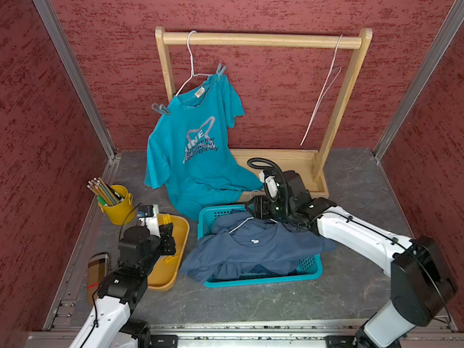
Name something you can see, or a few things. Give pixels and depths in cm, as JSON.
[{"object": "coloured pencils bunch", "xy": [107, 195], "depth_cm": 92.6}, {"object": "grey clothespin on teal shoulder", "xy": [161, 109], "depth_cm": 70.9}, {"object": "teal t-shirt", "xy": [192, 152], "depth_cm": 99.3}]
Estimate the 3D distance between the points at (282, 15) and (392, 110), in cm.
59.5
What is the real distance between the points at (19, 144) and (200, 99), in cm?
49.8
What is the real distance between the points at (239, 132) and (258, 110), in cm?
13.7
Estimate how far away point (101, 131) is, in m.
1.149
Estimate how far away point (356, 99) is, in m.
1.062
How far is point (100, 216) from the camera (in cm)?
104.4
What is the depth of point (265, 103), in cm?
106.5
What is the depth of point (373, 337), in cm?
63.4
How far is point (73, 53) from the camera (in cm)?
92.6
